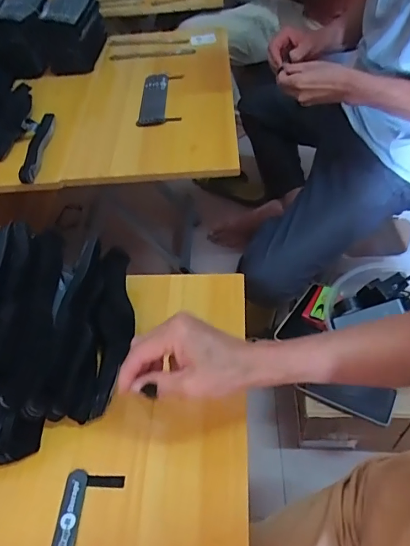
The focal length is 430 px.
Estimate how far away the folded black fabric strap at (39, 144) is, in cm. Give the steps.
Edge pixels: (30, 118), (25, 184)
True size ≈ 11.6 cm
Apparent size = √((30 - 25)² + (184 - 118)²) = 66 px
Distance = focal length × true size / apparent size = 430 × 11.6 / 66 = 75.6 cm
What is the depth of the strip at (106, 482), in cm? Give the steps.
Edge pixels: (87, 481), (124, 482)
True size ≈ 3.5 cm
Apparent size = √((124 - 87)² + (482 - 481)²) = 37 px
Distance = focal length × true size / apparent size = 430 × 3.5 / 37 = 40.7 cm
